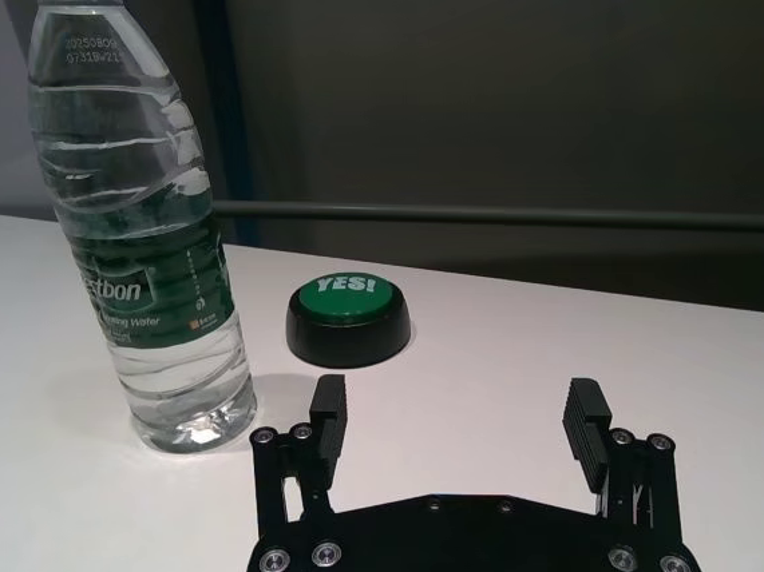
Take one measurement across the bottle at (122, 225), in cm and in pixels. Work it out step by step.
Physical size ≈ 6.2 cm
Edge pixels: (69, 243), (211, 197)
Size in the image = √((211 - 69)² + (243 - 197)²) = 149 px
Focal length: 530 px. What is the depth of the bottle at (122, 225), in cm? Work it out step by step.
Distance = focal length · physical size / size in the image = 530 · 6.2 / 149 = 22.1 cm
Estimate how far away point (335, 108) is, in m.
0.886
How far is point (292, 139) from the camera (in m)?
0.926
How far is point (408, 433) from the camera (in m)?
0.304
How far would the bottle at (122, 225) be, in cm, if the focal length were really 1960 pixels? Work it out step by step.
Distance = focal length · physical size / size in the image = 1960 · 6.2 / 149 = 81.6 cm
